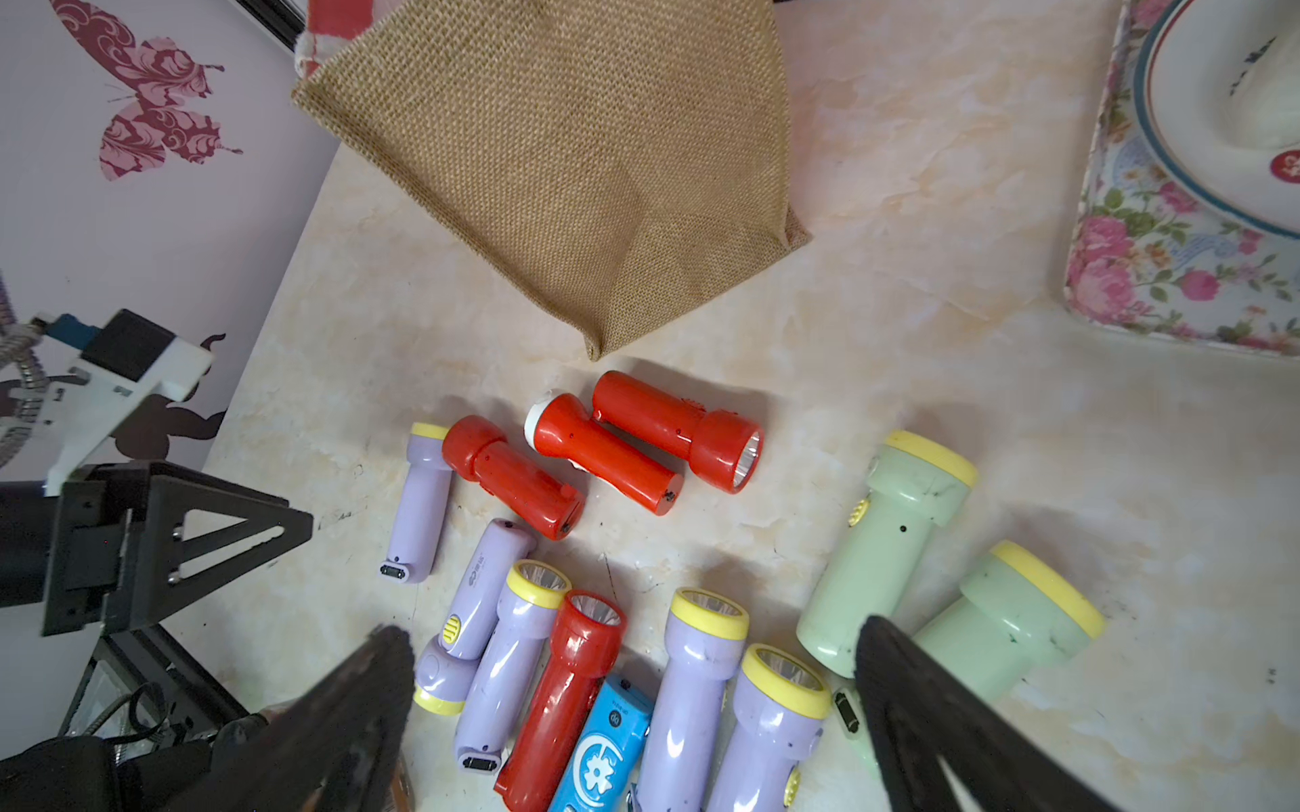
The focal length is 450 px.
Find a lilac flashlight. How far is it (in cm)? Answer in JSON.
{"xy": [783, 695], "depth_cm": 23.0}
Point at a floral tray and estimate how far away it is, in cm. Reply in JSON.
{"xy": [1171, 272], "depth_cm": 24.7}
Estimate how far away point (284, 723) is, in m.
0.068
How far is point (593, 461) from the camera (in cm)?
31.8
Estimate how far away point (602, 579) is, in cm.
33.1
